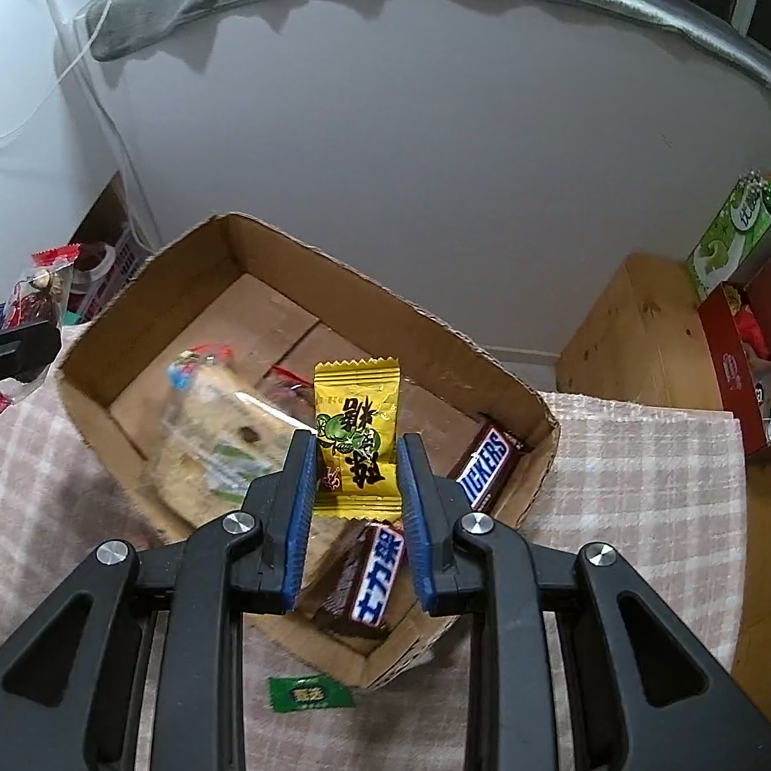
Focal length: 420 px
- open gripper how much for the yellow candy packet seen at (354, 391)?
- 22 mm
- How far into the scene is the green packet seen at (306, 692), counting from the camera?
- 167 mm
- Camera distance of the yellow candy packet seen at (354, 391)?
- 122 mm
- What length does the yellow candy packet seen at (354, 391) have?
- 47 mm
